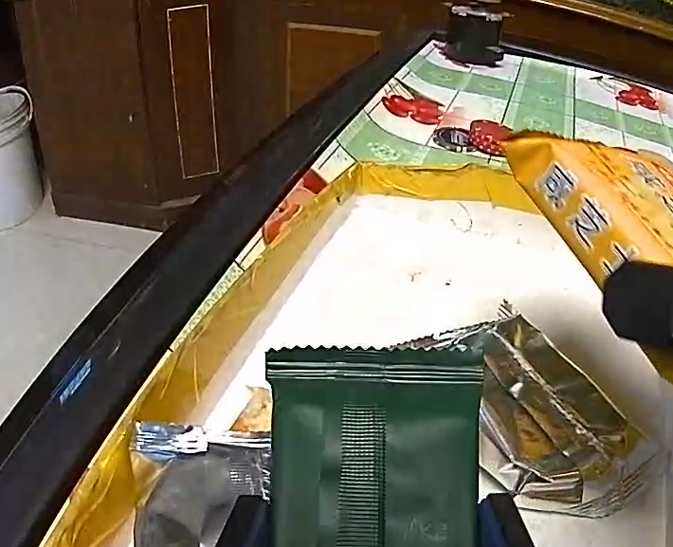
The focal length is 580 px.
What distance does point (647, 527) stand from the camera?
17.4 cm

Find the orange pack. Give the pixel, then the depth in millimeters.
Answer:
(629, 202), 135 millimeters

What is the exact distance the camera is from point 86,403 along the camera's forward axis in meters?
0.21

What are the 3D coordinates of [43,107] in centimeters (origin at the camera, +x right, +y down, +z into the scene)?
(-82.1, -48.9, 145.7)

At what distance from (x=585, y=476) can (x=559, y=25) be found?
117.5 centimetres

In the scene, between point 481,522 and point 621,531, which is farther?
point 621,531

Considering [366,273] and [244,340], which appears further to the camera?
[366,273]

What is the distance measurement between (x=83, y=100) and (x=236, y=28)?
44.3 centimetres

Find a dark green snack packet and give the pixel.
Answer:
(375, 496)

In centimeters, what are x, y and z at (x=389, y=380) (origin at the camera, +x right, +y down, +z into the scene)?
(1.2, 2.4, 12.8)

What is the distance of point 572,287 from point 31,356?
4.166 ft

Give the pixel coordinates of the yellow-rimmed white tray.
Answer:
(402, 183)

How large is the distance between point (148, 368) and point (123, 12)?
127.7 cm

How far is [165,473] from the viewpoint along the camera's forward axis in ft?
0.49

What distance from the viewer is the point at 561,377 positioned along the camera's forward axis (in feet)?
0.68

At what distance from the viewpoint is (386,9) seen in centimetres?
121.6

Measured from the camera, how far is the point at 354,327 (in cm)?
25.5

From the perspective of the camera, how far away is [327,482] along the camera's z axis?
0.12 m

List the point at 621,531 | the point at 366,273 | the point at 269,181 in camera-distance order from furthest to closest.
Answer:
the point at 269,181, the point at 366,273, the point at 621,531

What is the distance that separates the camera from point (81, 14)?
125.2 cm
